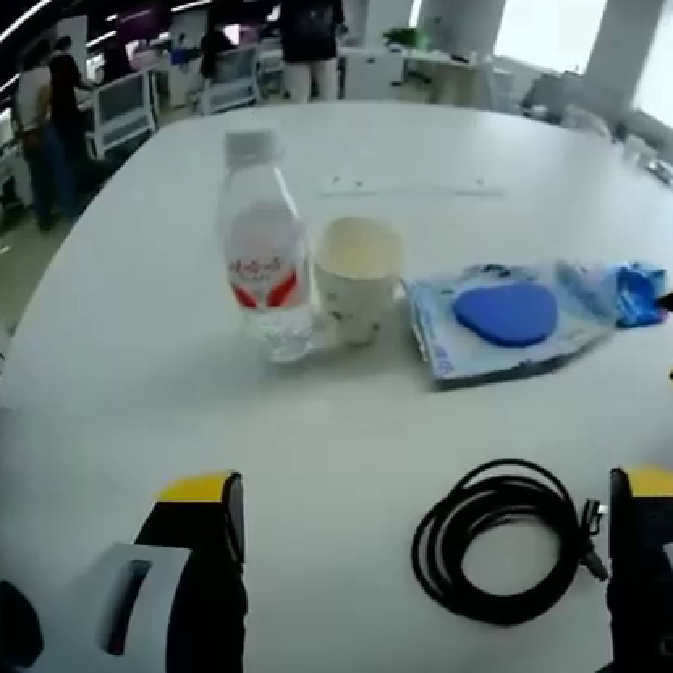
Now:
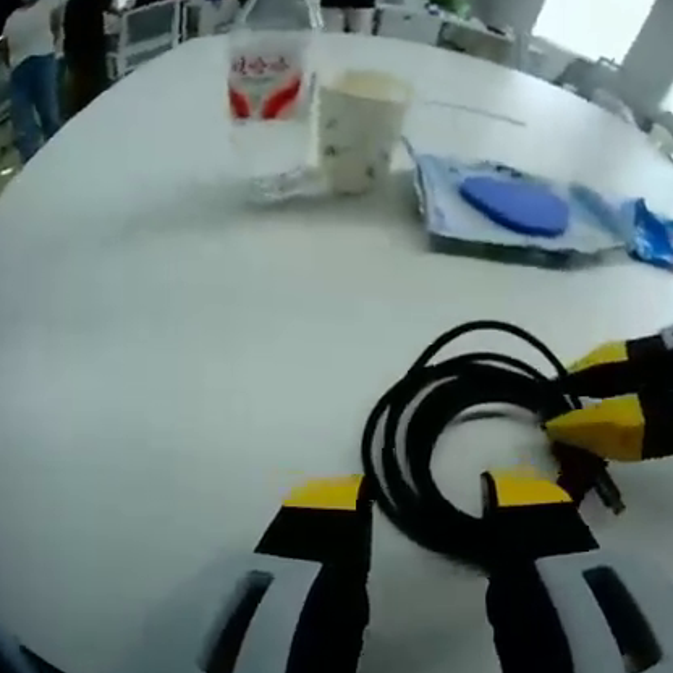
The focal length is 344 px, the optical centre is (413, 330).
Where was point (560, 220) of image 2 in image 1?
[549, 319]
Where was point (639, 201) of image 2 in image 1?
[621, 269]
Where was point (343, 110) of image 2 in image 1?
[342, 287]
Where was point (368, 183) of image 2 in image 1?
[373, 334]
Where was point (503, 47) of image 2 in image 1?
[469, 75]
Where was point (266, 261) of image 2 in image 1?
[302, 430]
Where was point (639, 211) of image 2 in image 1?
[622, 275]
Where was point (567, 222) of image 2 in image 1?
[555, 317]
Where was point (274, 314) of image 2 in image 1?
[322, 480]
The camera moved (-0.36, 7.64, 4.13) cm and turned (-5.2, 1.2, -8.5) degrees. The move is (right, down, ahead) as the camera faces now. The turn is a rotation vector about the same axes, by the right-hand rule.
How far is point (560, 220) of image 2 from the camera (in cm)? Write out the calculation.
Same point in image 1: (549, 319)
Lens distortion: too large to triangulate
Depth ≈ 27.1 cm
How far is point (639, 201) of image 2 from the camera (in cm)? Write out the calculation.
Same point in image 1: (621, 269)
Lens distortion: too large to triangulate
Depth ≈ 30.1 cm
